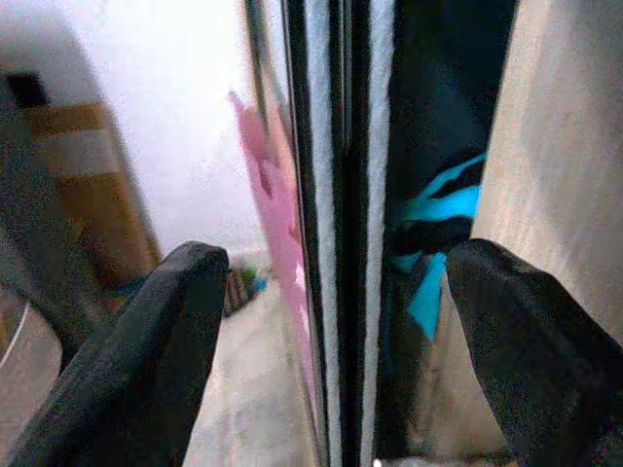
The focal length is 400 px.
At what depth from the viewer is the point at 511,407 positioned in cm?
7.5

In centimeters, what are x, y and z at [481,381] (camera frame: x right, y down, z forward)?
(3.9, 3.5, 9.0)

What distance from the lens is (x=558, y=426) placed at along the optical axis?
63mm

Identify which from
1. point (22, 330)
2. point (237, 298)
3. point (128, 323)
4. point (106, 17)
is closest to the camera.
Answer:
point (128, 323)

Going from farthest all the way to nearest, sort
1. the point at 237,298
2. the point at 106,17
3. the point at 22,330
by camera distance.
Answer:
the point at 237,298 → the point at 106,17 → the point at 22,330

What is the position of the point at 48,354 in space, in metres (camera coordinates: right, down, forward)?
(-0.498, 0.237, 0.743)

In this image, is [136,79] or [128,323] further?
[136,79]

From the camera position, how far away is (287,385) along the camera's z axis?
0.91m

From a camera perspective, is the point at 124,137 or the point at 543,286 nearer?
the point at 543,286

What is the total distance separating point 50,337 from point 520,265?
2.941ft

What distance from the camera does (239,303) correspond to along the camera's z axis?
3.614 ft

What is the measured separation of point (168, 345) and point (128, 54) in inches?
39.91

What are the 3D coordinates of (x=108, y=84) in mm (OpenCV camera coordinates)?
(-475, -338, 918)

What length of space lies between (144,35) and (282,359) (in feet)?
2.68

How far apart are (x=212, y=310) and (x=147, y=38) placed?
98.2cm

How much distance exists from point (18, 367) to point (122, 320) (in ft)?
2.61

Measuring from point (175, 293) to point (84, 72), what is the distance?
1035 mm

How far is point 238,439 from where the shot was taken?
825 mm

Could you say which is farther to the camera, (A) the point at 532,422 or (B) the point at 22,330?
(B) the point at 22,330

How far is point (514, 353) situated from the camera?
0.07m

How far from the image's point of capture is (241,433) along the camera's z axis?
833mm

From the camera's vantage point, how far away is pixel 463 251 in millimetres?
95

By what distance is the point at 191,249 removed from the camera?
9.2 cm
